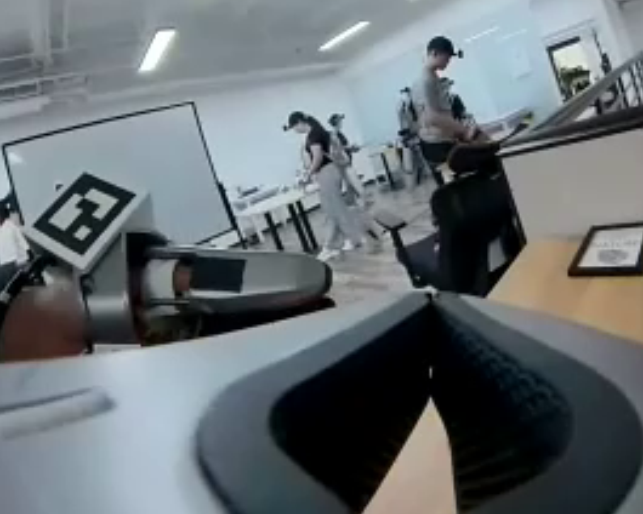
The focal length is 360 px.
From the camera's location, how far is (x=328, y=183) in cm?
392.9

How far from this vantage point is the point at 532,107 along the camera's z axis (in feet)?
14.810

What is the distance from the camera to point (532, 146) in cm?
75.8

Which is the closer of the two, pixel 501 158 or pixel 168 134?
pixel 501 158

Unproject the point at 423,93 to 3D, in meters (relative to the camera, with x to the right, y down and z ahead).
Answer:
(0.742, -1.227, 2.533)

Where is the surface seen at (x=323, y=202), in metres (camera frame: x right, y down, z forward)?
(0.015, -0.575, 4.047)

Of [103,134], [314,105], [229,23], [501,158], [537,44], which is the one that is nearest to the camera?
[501,158]

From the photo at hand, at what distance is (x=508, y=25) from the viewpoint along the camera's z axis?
13.794 ft

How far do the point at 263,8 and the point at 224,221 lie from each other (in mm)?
4385

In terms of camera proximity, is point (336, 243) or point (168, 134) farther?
point (336, 243)

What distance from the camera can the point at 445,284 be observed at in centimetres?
163.5

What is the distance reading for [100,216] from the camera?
225 mm

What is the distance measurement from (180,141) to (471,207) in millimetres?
1976

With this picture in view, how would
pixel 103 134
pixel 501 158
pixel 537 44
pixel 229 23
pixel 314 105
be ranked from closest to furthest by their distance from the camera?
pixel 501 158 → pixel 103 134 → pixel 537 44 → pixel 229 23 → pixel 314 105

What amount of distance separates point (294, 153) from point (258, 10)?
254.0 centimetres

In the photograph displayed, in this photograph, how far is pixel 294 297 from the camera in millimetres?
227

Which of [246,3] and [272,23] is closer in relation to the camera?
[246,3]

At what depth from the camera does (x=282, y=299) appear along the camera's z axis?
0.225m

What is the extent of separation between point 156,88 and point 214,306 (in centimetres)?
639.8

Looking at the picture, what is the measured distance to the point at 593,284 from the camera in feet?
1.938

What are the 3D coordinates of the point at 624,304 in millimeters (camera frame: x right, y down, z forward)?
(483, 118, 499)

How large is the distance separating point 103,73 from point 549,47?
678.2cm

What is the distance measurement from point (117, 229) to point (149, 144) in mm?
2455
